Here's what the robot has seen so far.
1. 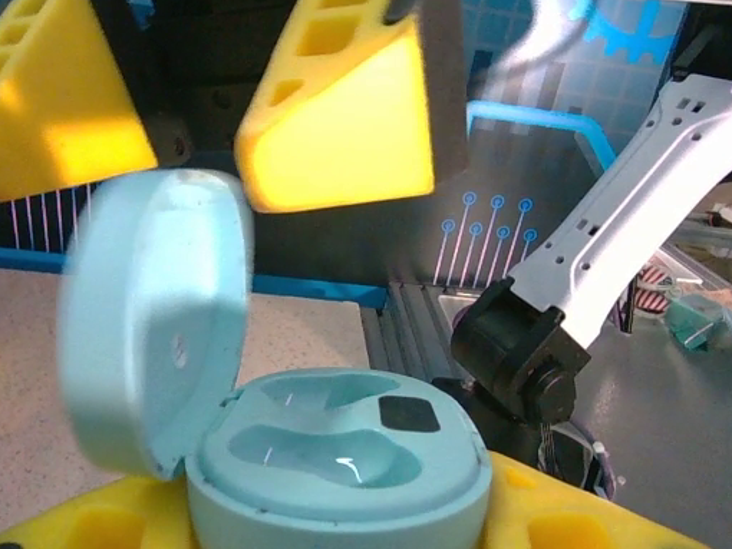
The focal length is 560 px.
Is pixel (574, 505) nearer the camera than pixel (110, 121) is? yes
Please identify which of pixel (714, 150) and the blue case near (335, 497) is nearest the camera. Should be the blue case near (335, 497).
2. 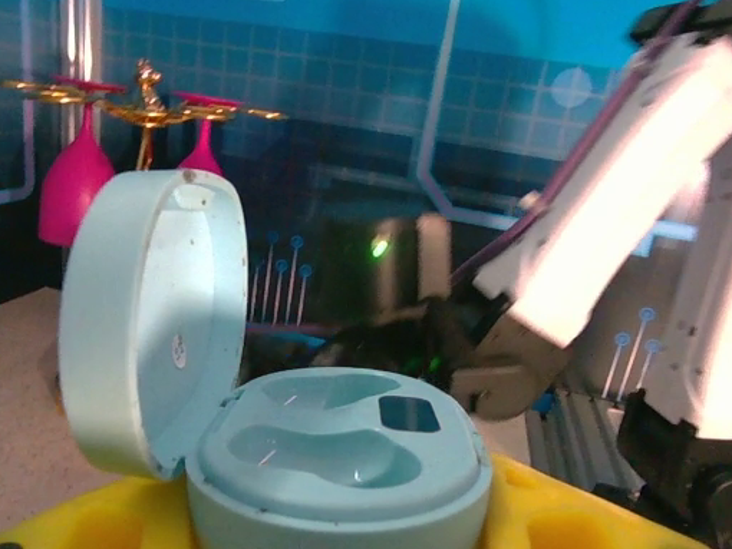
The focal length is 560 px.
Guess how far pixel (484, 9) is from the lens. Depth: 26.4 inches.
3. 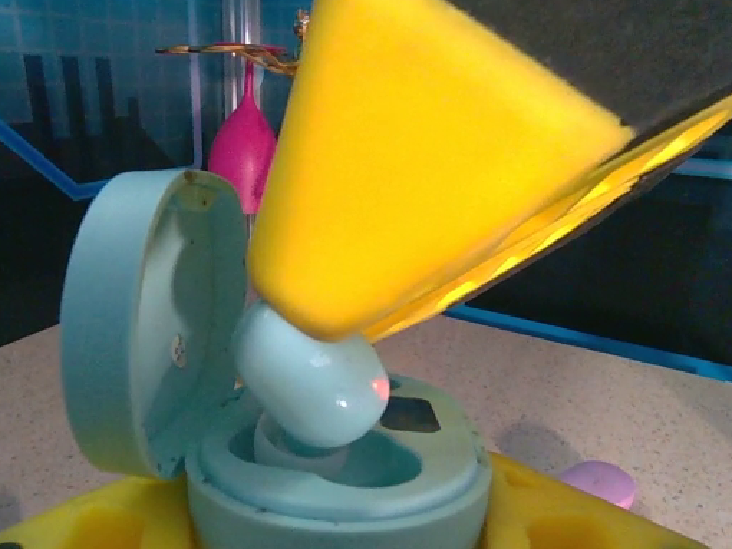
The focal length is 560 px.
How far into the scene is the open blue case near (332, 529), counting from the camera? Looks like 2.3 inches.
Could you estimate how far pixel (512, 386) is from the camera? 22.2 inches.
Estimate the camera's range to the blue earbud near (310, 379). Roughly 2.5 inches from the viewpoint.
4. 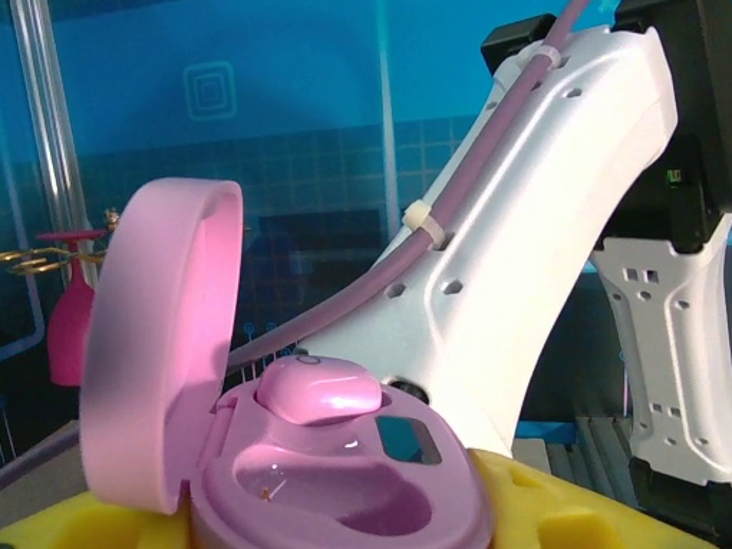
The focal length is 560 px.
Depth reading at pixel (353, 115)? Close to 29.1 inches.
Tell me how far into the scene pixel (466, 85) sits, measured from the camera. 27.8 inches, roughly.
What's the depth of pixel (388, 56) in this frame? 28.2 inches, roughly.
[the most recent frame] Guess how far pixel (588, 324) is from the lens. Close to 28.8 inches.
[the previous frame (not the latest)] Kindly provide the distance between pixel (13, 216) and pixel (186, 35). Roughly 13.3 inches in a straight line.
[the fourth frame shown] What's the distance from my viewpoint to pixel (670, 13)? 8.4 inches or so.
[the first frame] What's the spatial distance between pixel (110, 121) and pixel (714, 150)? ~14.6 inches
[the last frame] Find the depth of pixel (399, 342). Approximately 6.5 inches.
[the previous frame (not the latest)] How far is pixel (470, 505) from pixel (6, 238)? Close to 25.1 inches.
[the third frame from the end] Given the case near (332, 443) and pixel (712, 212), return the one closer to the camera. Pretty sure it's the case near (332, 443).
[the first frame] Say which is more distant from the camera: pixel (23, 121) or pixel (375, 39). Probably pixel (23, 121).
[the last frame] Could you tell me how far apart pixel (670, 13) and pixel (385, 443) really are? Somewhere around 8.4 inches.
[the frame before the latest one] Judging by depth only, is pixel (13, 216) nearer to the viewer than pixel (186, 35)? yes
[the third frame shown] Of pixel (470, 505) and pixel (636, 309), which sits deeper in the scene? Farther: pixel (636, 309)
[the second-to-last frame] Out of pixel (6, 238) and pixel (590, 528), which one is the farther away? It would be pixel (6, 238).
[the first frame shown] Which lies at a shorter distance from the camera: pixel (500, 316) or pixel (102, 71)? Pixel (102, 71), by the look of it.
